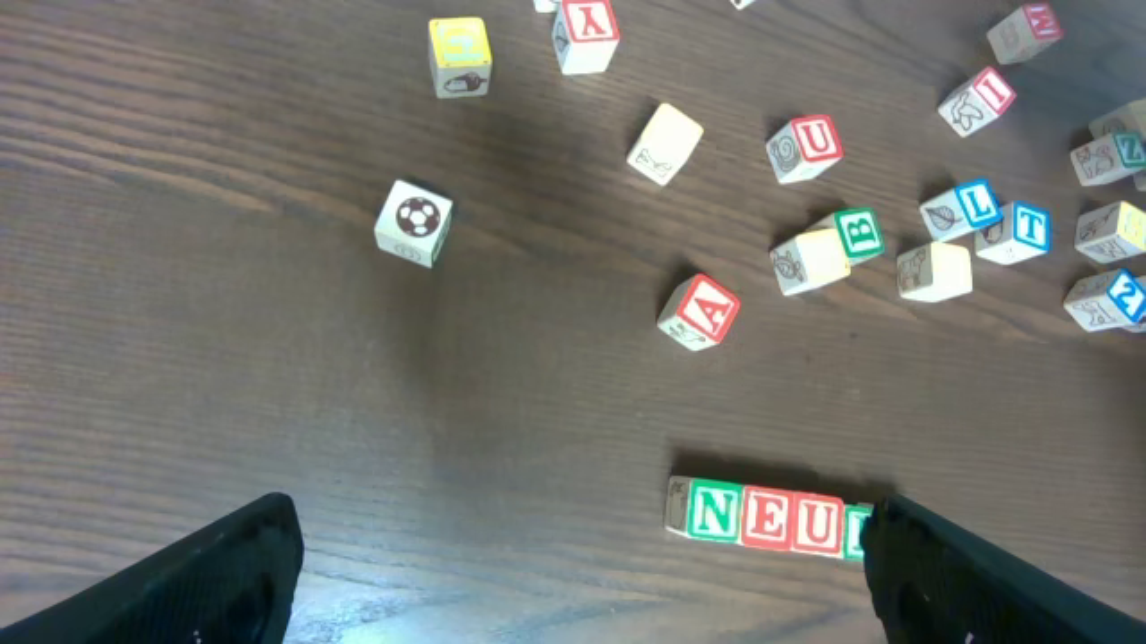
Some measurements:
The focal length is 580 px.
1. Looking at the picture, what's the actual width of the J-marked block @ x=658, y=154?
around 2.9 cm
